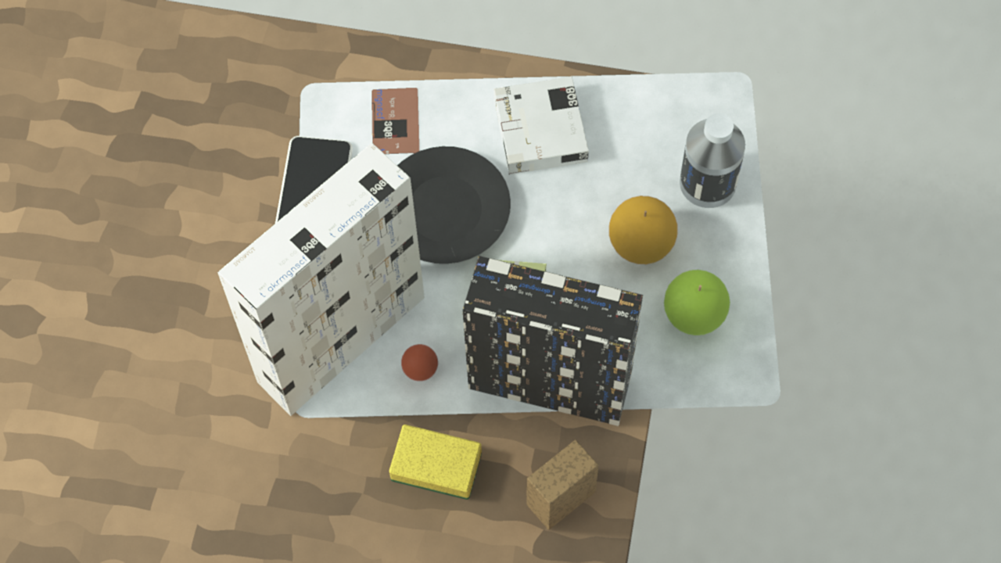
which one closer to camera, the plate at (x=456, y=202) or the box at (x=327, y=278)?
The box

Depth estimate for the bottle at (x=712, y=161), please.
1.98 meters

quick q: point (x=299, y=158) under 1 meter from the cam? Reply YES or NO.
NO

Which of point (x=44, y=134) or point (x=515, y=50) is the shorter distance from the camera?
Point (x=44, y=134)

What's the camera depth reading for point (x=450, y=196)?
2.08 meters

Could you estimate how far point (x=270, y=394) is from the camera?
1.98 meters

